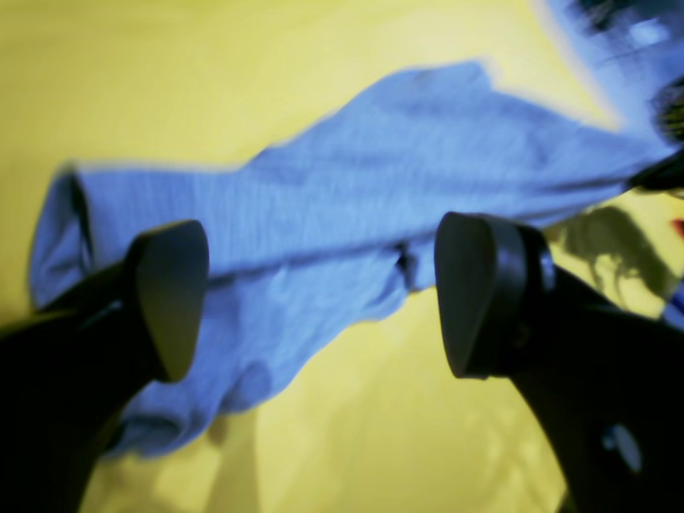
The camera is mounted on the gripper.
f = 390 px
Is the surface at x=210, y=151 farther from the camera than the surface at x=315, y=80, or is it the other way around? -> the surface at x=315, y=80
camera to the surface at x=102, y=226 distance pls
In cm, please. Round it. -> 24 centimetres
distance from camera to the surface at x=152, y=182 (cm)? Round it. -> 26 centimetres
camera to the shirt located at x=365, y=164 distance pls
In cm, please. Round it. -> 36 centimetres
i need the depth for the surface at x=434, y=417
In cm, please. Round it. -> 32 centimetres
